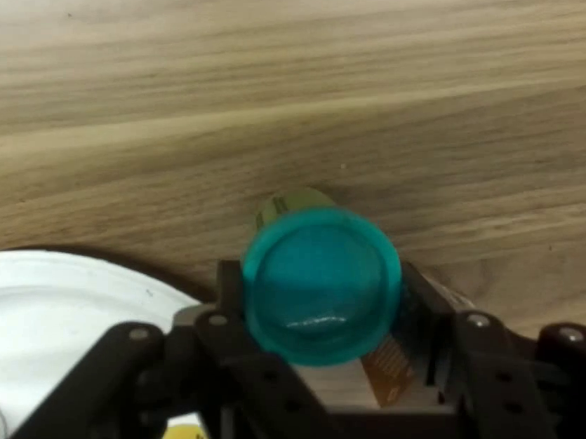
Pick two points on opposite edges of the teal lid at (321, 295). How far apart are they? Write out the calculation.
True size ≈ 5.1 cm
Opposite edges: (319, 205), (324, 366)
Size in the image = √((324 − 319)² + (366 − 205)²) = 161 px
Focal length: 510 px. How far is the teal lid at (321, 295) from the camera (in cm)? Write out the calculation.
Depth = focal length × true size ÷ size in the image = 510 × 5.1 ÷ 161 = 16.2 cm
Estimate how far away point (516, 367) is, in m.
0.10
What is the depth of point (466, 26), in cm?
20.1
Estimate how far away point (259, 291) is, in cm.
16.0
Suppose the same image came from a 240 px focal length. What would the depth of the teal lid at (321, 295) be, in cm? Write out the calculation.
Depth = focal length × true size ÷ size in the image = 240 × 5.1 ÷ 161 = 7.6 cm
